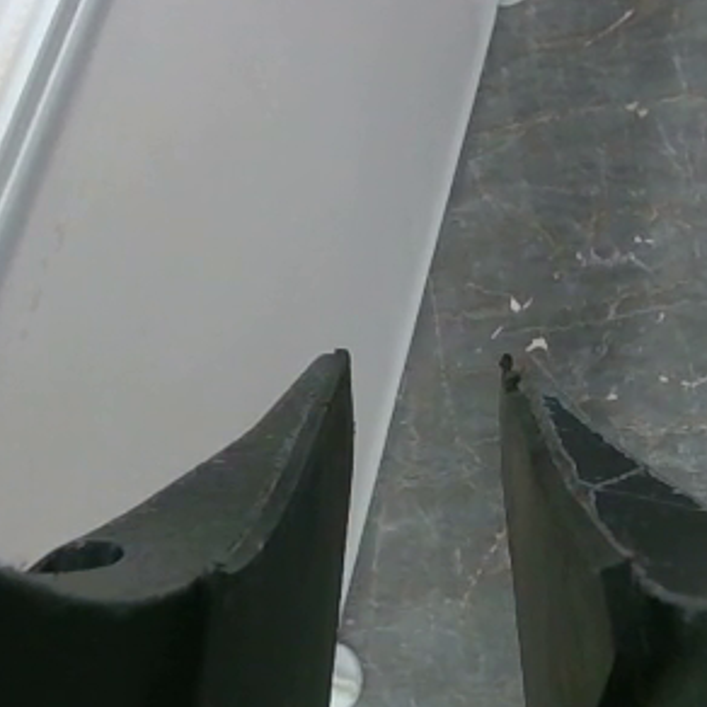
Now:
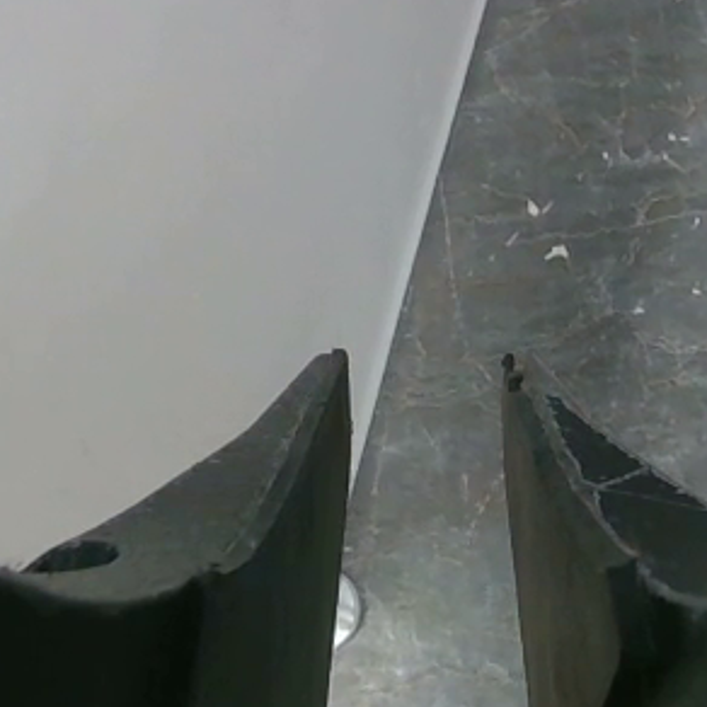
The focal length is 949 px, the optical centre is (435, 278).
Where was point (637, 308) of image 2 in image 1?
[611, 395]
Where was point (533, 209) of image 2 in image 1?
[515, 305]
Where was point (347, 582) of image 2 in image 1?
[348, 651]
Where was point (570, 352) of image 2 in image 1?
hidden
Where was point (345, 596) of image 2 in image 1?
[346, 662]
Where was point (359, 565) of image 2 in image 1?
[361, 636]
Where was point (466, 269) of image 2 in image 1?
[454, 360]
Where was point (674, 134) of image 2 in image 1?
[639, 237]
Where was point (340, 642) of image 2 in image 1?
[343, 704]
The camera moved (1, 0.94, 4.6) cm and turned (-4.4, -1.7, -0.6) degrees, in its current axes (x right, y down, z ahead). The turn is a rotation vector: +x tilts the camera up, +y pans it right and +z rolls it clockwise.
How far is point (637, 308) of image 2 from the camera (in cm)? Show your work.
Match in image 1: (611, 395)
Lens distortion: small
Without the rotation = (611, 395) rotated by (4.4, 1.7, 0.6) degrees = (638, 324)
Disparity in y = 324 - 308 = 16 px
Pixels from centre = 324 - 278 = 46 px
Depth = (focal length * move down - pixels from centre * move ahead) / disparity = (949 * 0.94 - 46 * 4.6) / 16 = (892.06 - 211.6) / 16 = 680.46 / 16 = 42.5 cm
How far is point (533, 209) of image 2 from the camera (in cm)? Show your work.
Match in image 1: (515, 305)
Lens distortion: small
Without the rotation = (515, 305) rotated by (4.4, 1.7, 0.6) degrees = (544, 233)
Disparity in y = 233 - 209 = 24 px
Pixels from centre = 233 - 278 = -45 px
Depth = (focal length * move down - pixels from centre * move ahead) / disparity = (949 * 0.94 - (-45) * 4.6) / 24 = (892.06 - (-207)) / 24 = 1099.06 / 24 = 45.8 cm
